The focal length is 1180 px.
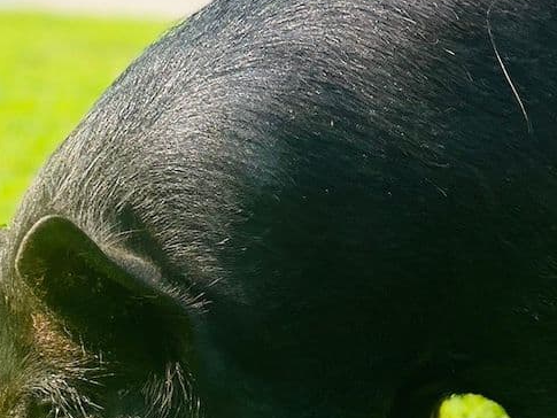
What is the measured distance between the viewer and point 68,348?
1.90 meters

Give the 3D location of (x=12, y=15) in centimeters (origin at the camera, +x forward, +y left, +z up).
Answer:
(1229, 268, 195)

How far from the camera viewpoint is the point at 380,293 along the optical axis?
1.95m

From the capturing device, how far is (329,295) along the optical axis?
1.92 metres

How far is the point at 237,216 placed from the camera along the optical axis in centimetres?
190

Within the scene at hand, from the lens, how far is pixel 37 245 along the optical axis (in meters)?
1.73

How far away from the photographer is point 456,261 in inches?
78.0

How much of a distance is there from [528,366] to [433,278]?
283 mm

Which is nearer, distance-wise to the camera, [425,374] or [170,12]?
[425,374]

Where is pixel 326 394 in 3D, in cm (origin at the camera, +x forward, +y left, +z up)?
(196, -8, -31)

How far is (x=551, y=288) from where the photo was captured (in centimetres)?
204

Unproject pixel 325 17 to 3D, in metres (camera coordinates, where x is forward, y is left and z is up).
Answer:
(2.08, -0.08, 0.33)

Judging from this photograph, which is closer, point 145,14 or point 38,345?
point 38,345

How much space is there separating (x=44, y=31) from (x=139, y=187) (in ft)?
30.8

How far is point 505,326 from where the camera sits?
2.06m

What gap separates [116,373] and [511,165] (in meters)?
0.74

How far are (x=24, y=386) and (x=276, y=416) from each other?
1.35 feet

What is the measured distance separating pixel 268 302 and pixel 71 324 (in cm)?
31

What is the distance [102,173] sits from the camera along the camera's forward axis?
6.47ft

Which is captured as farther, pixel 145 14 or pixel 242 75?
pixel 145 14

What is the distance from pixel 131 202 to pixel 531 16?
78 cm
